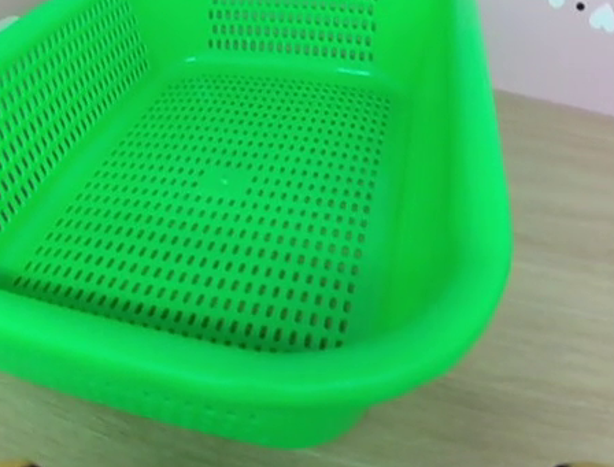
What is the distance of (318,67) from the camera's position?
0.43 meters

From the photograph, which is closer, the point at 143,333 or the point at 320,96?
the point at 143,333

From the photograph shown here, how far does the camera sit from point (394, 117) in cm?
38.1

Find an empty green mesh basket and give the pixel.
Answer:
(217, 189)

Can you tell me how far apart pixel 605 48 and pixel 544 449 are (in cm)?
32.2

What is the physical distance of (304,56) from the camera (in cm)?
42.8

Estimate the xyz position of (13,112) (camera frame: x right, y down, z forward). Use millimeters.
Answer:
(-161, -65, 280)

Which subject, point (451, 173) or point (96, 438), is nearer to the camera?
point (451, 173)

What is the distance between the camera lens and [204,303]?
0.26 metres

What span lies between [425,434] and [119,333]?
0.439 ft

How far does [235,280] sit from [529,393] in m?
0.14

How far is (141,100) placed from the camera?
39.5cm

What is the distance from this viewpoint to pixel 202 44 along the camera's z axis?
43.7 centimetres

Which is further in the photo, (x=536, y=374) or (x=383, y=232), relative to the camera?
(x=383, y=232)

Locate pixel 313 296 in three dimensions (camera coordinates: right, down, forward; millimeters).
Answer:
(3, 29, 263)

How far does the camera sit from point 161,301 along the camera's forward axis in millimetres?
258

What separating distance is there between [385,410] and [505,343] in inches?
2.58

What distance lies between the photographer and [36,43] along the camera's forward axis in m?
0.29
